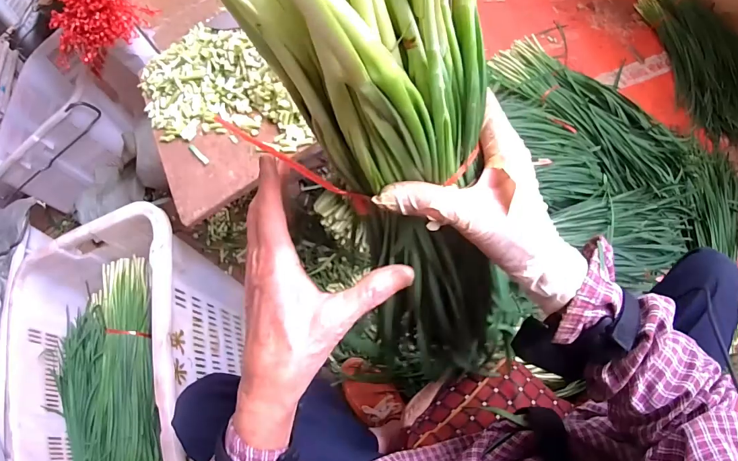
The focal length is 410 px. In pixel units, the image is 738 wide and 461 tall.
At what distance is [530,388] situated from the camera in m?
0.513

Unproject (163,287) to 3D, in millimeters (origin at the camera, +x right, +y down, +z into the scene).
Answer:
(-291, 80, 531)

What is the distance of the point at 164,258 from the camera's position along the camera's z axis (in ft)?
1.783

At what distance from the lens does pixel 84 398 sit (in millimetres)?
632

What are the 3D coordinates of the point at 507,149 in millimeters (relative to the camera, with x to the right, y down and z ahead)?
(87, -51, 247)

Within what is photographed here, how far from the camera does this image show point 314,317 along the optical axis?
245 millimetres

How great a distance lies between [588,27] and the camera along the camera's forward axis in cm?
97.8

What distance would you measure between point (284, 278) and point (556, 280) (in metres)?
0.173

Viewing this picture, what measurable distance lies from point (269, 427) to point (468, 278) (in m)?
0.189

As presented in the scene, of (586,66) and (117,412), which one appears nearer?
(117,412)

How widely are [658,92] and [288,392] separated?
1152 millimetres

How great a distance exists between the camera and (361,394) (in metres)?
0.714

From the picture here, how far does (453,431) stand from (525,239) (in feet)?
1.149

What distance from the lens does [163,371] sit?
474 millimetres

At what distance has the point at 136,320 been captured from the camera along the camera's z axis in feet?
2.179

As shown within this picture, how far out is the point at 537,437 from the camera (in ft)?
1.316

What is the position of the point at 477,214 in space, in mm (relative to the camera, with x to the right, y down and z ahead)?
(65, -10, 241)

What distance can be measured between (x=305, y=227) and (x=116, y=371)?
0.487 metres

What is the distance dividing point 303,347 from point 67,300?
82.4cm
